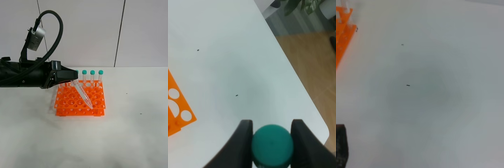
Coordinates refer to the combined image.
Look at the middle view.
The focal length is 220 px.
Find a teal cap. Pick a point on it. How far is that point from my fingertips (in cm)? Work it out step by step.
Where the fingertips would meet: pixel (271, 135), depth ≈ 12.4 cm
Teal cap: pixel (272, 145), depth ≈ 10.5 cm
Ahead = object depth − fingertip depth = 10.5 − 12.4 = -1.9 cm
Right of the fingertips ≈ 0.0 cm
Down from the fingertips ≈ 0.0 cm
Straight-line distance = √(ahead² + right² + down²) = √((-1.9)² + 0.0² + 0.0²) = 1.9 cm
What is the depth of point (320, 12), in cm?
441.4
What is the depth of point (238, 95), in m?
0.490
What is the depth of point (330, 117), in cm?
252.4
